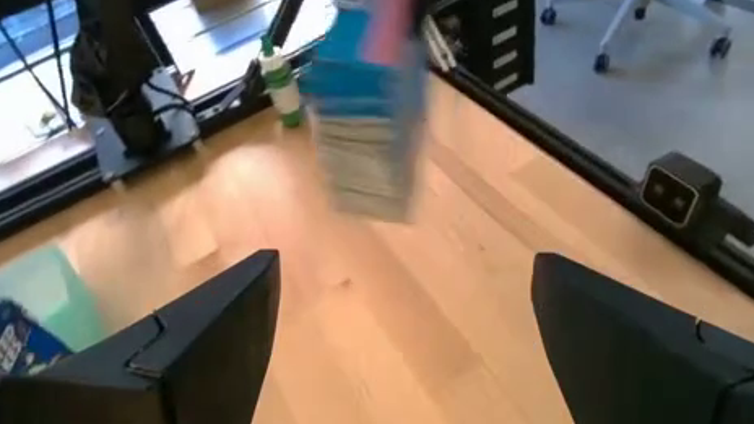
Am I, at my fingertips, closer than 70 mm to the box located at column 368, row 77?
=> Nope
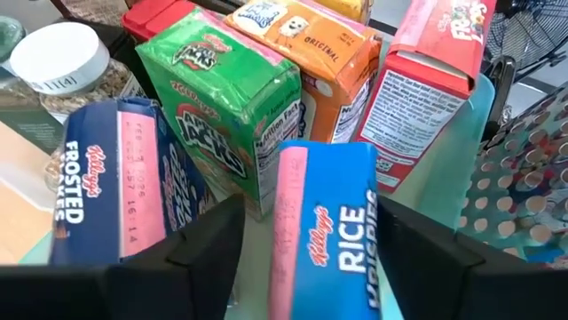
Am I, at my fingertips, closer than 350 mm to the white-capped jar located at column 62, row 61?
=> Yep
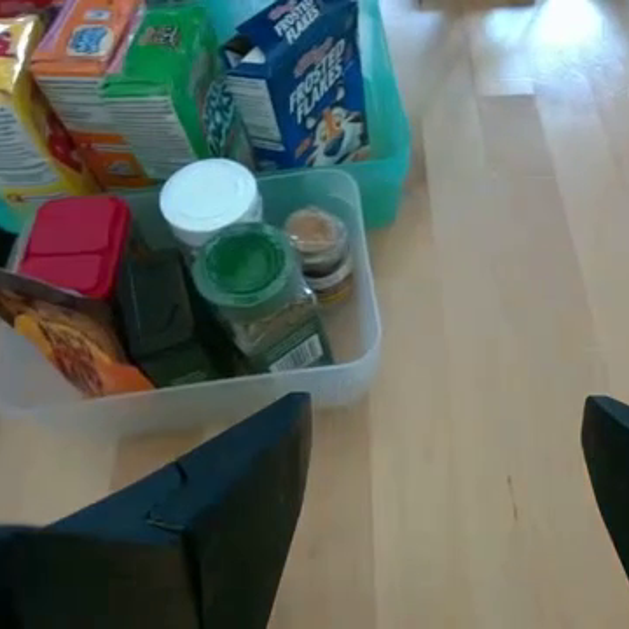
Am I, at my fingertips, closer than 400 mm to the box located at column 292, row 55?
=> Yep
